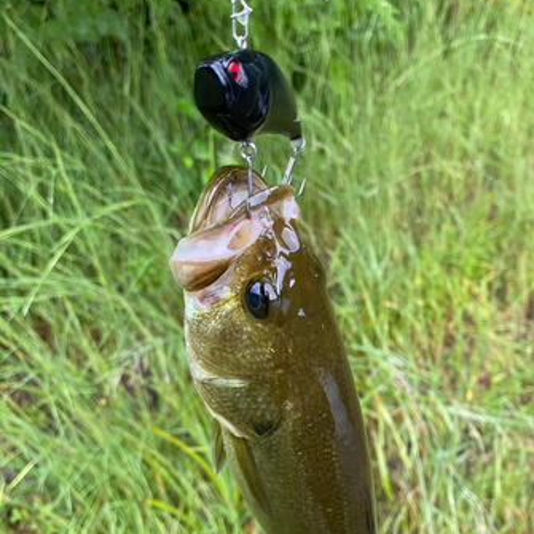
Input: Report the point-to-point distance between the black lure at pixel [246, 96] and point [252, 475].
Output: 21.8 cm
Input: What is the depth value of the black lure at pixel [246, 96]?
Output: 24.3 cm
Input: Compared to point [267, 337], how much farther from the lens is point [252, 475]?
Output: 4.7 cm
